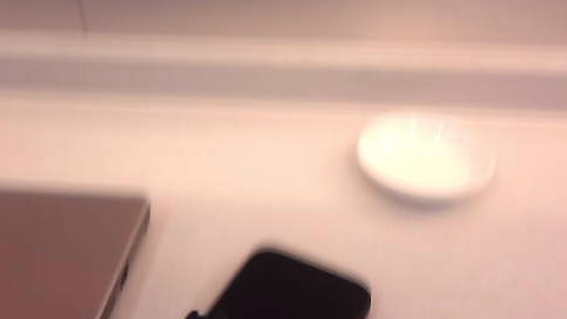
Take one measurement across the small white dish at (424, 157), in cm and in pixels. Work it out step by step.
Physical size ≈ 10.5 cm
Edges: (356, 151), (495, 165)
Size in the image = √((495 − 356)² + (165 − 151)²) = 140 px
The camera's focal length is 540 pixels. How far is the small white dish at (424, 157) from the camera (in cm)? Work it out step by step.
Distance = focal length × physical size ÷ size in the image = 540 × 10.5 ÷ 140 = 40.5 cm
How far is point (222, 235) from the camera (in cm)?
37.8
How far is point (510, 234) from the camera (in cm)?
37.4
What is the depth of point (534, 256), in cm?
35.6
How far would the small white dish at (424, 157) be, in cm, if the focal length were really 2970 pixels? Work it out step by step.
Distance = focal length × physical size ÷ size in the image = 2970 × 10.5 ÷ 140 = 222.8 cm
